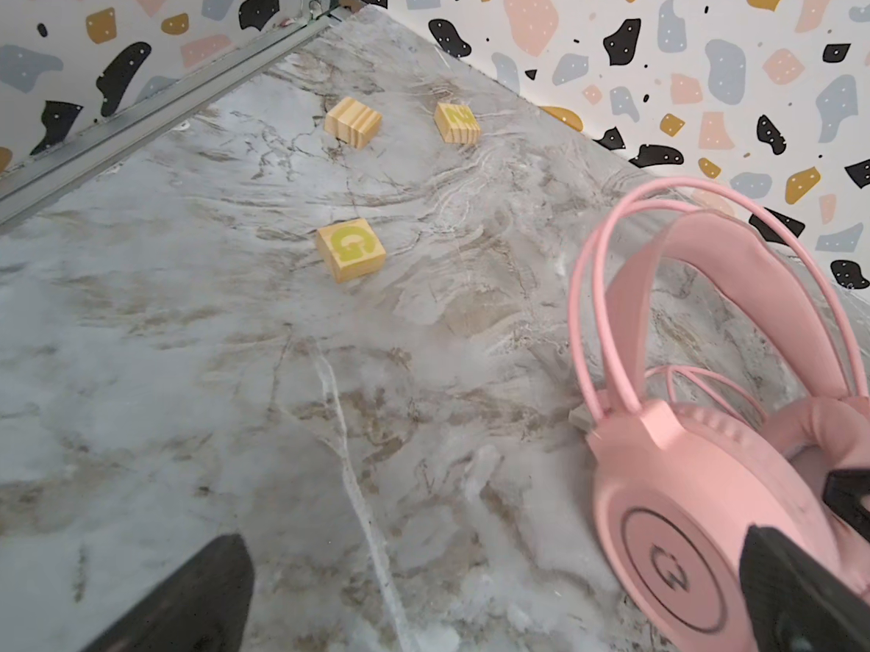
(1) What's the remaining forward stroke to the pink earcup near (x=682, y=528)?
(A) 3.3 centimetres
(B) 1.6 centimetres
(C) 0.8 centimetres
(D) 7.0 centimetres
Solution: D
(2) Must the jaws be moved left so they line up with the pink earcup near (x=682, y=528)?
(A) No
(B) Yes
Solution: A
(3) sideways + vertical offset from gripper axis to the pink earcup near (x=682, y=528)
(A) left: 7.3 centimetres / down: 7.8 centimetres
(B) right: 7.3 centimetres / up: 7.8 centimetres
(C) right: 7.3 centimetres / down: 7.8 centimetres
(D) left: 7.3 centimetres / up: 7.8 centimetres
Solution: C
